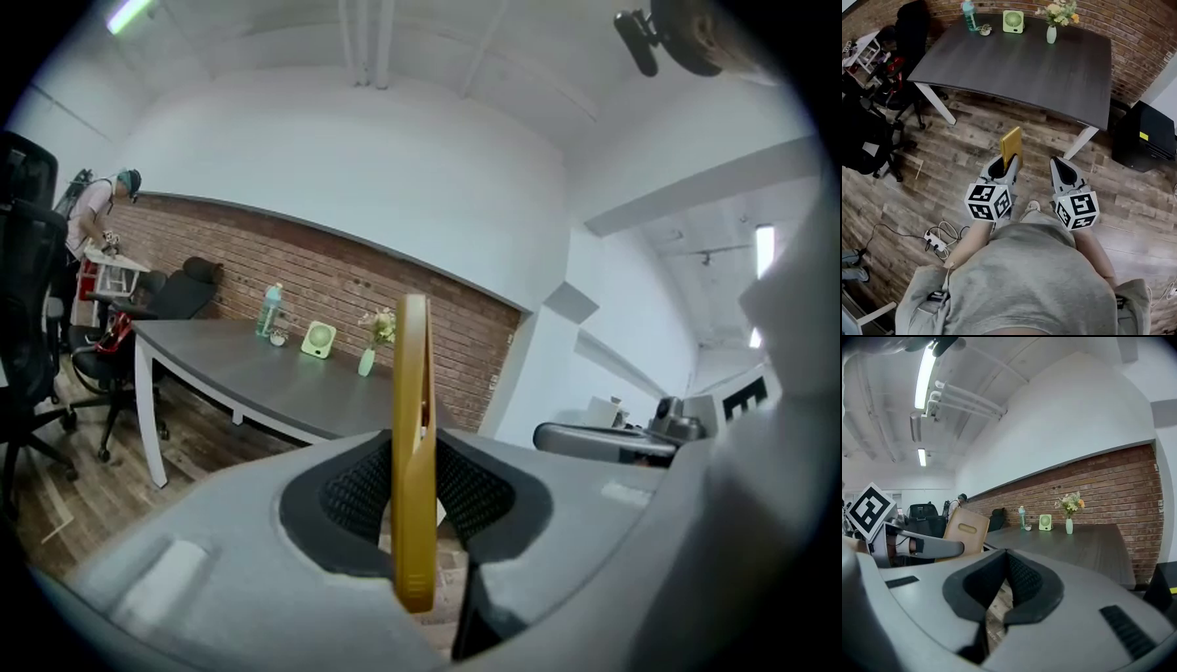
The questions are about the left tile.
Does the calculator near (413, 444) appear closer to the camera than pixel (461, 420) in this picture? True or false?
True.
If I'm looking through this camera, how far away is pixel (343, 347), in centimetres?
118.5 cm.
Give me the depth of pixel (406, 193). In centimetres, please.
105.8 cm.
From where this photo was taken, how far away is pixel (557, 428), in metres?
0.129 m.
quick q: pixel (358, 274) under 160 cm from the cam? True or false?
True.
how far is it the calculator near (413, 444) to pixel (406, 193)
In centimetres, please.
133.0 cm.
